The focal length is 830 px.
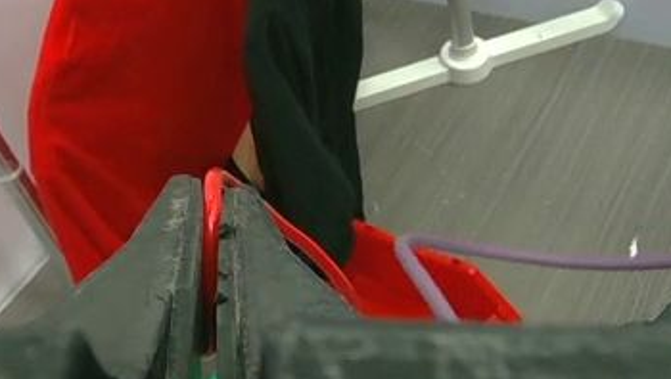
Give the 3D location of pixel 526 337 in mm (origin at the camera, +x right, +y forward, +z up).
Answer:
(8, 37, -6)

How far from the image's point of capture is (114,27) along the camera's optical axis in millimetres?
586

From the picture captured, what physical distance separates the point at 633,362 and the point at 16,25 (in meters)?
0.89

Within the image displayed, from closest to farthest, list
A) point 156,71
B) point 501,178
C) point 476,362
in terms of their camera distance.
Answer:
point 476,362, point 156,71, point 501,178

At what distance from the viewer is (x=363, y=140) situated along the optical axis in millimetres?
961

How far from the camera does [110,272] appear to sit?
0.318 feet

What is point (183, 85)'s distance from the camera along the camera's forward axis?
2.374 feet

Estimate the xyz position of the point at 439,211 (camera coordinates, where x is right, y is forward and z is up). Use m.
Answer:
(0.103, 0.877, -0.020)

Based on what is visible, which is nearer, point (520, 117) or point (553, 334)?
point (553, 334)

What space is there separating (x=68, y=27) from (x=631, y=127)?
61.1 centimetres

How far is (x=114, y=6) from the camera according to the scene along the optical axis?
58.4cm

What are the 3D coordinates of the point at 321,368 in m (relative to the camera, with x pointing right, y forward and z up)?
(-0.001, 0.035, -0.007)

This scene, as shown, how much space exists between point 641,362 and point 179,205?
0.10 metres

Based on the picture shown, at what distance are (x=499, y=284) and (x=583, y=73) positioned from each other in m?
0.30

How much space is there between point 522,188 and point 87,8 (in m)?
0.50

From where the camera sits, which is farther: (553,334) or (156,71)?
(156,71)

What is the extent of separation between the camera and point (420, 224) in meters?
0.87

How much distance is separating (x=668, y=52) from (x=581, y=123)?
0.14 meters

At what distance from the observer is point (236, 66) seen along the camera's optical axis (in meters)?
0.84

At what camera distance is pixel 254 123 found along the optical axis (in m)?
0.57

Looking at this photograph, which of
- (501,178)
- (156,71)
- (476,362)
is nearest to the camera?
(476,362)

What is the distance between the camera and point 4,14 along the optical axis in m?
0.82
